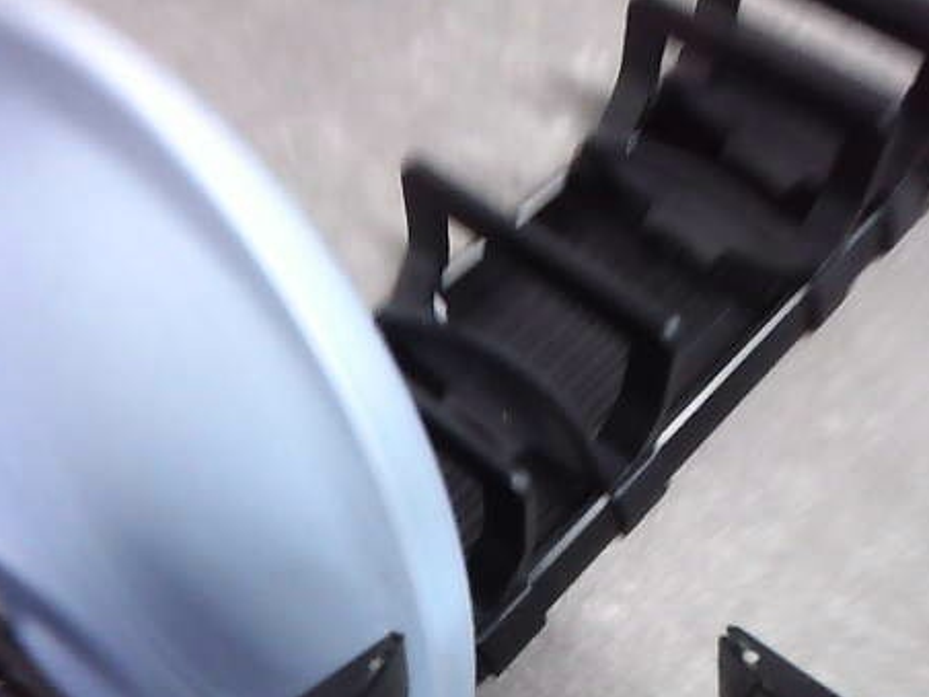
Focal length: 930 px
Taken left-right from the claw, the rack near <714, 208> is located 5.7 centimeters to the right.
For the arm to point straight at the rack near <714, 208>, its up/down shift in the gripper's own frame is 4.2 centimeters up.
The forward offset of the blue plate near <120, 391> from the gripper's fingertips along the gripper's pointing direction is 9.6 centimeters.
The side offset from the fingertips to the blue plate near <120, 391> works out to 10.3 centimeters to the left.
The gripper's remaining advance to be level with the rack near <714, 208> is 25.6 centimeters.
